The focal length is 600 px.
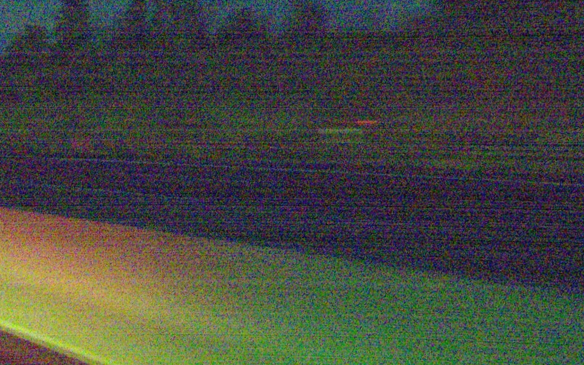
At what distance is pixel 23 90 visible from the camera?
4296 cm

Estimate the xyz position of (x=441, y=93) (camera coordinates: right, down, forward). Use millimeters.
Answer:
(6345, -3785, 27734)

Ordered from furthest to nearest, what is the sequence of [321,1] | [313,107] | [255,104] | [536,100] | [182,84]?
[321,1] > [182,84] > [255,104] > [313,107] > [536,100]

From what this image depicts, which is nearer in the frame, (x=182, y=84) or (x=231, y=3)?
(x=182, y=84)

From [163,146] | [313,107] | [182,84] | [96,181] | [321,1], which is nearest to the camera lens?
[96,181]

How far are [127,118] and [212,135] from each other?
774 centimetres

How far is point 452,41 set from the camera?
31531 mm

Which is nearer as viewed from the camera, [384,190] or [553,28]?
[384,190]

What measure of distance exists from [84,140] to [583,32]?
2376 cm

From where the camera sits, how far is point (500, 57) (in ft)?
93.6

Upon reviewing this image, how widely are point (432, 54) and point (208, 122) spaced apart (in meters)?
11.6

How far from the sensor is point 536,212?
434 inches

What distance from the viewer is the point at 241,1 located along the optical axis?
60164 mm

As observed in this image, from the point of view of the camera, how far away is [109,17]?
6823cm

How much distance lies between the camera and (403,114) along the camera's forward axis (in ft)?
89.2

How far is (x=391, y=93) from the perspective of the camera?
95.0 feet

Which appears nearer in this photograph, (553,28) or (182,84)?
(553,28)

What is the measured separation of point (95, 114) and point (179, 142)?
13.3 m

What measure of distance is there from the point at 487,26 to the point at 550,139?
10855 mm

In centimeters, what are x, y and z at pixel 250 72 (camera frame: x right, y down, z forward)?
(-242, -629, 3548)

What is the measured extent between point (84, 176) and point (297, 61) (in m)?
19.4

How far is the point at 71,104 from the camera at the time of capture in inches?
1586

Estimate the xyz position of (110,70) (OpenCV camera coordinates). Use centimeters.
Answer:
(-1379, -820, 4402)
